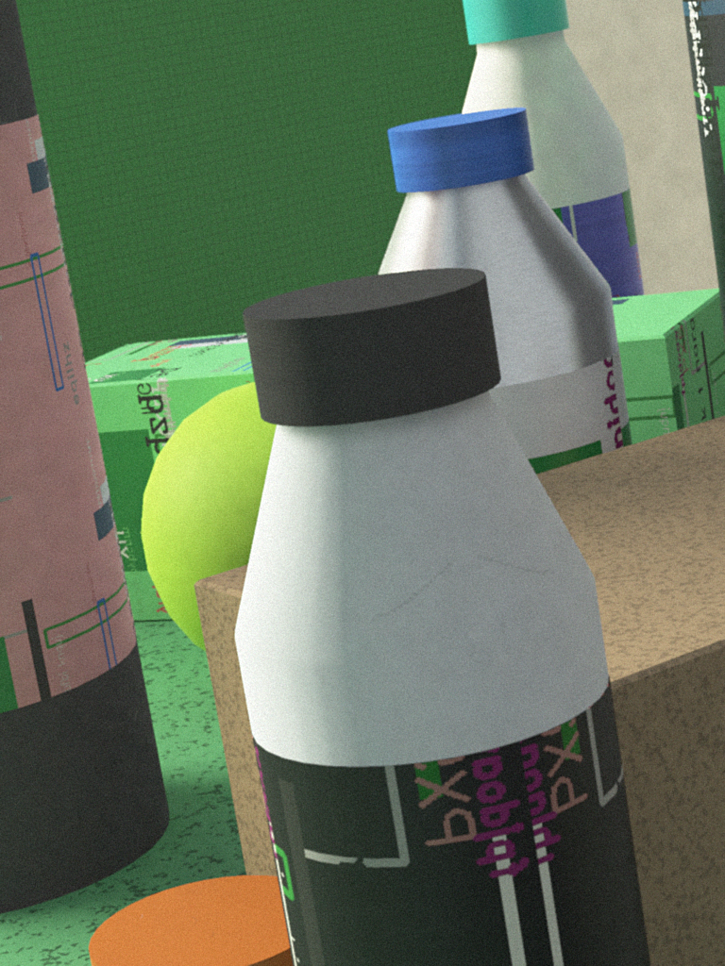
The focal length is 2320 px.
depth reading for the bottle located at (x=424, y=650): 27cm
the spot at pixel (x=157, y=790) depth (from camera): 48cm
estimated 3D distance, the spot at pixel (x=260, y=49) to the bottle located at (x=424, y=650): 329cm
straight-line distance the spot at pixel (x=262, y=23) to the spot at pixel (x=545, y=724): 329cm
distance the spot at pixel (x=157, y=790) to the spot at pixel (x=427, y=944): 21cm
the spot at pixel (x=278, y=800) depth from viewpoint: 29cm
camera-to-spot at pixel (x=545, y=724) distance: 28cm
